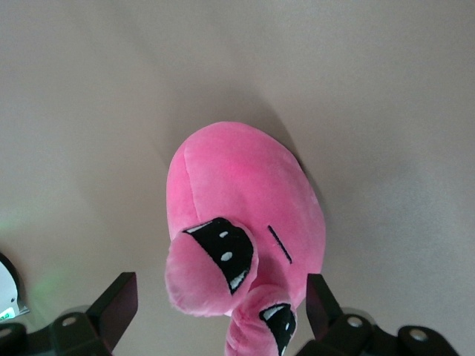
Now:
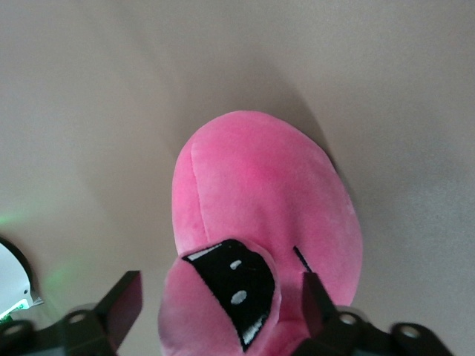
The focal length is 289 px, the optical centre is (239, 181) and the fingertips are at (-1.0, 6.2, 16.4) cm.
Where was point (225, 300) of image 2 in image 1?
[216, 258]
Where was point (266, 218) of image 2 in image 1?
[246, 203]
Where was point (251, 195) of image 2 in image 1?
[234, 186]
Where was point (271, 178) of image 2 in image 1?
[249, 173]
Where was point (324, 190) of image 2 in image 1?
[291, 182]
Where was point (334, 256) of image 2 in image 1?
[300, 234]
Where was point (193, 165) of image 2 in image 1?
[186, 165]
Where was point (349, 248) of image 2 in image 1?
[313, 229]
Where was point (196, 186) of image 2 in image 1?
[189, 181]
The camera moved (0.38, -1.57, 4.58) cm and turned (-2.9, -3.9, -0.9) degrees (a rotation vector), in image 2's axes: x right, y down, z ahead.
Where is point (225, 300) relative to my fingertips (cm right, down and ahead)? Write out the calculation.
Match in image 1: (216, 258)
Lens distortion: small
Without the rotation = (216, 258) rotated by (2.9, 3.9, 0.9) degrees = (235, 242)
Disparity in y = 242 - 300 = -58 px
Pixels from centre = 242 - 181 = 61 px
Depth = (focal length * move down - pixels from centre * move ahead) / disparity = (289 * (-1.57) - 61 * 4.58) / (-58) = (-453.73 - 279.38) / (-58) = -733.11 / (-58) = 12.6 cm
Right of the camera = (x - centre x) * depth / focal length = (225 - 239) * 12.6 / 289 = -0.6 cm
Down from the camera = (y - centre y) * depth / focal length = (300 - 181) * 12.6 / 289 = 5.2 cm
Offset = (right, down, depth) - fingertips = (-0.6, 5.2, 12.6) - (-1.0, 6.2, 16.4) = (0.4, -1.0, -3.8) cm
Is that point where the fingertips would close? maybe
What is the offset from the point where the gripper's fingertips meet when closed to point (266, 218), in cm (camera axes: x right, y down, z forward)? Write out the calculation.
Match in image 1: (246, 203)
Lens distortion: small
Without the rotation = (246, 203) rotated by (2.9, 3.9, 0.9) degrees = (265, 189)
Disparity in y = 189 - 218 = -29 px
Pixels from centre = 189 - 181 = 8 px
Depth = (focal length * move down - pixels from centre * move ahead) / disparity = (289 * (-1.57) - 8 * 4.58) / (-29) = (-453.73 - 36.64) / (-29) = -490.37 / (-29) = 16.9 cm
Right of the camera = (x - centre x) * depth / focal length = (266 - 239) * 16.9 / 289 = 1.6 cm
Down from the camera = (y - centre y) * depth / focal length = (218 - 181) * 16.9 / 289 = 2.2 cm
Offset = (right, down, depth) - fingertips = (1.6, 2.2, 16.9) - (-1.0, 6.2, 16.4) = (2.6, -4.0, 0.5) cm
Is that point where the fingertips would close? no
